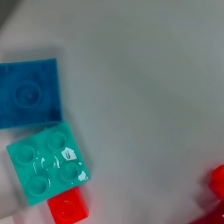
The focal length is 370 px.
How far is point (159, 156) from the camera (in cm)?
19.2
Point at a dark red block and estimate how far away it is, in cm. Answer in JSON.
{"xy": [222, 220], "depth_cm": 18.1}
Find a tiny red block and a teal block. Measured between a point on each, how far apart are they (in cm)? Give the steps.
Tiny red block: at (67, 207), depth ≈ 17.7 cm
Teal block: at (47, 162), depth ≈ 17.8 cm
Difference in the image plane ≈ 2.4 cm
Depth difference = 17.8 - 17.7 = 0.1 cm
Distance = √(difference in the image plane² + depth difference²) = √(2.4² + 0.1²) = 2.4 cm
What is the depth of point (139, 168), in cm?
19.1
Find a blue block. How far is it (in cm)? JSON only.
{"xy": [26, 93], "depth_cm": 18.2}
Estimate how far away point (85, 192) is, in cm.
18.8
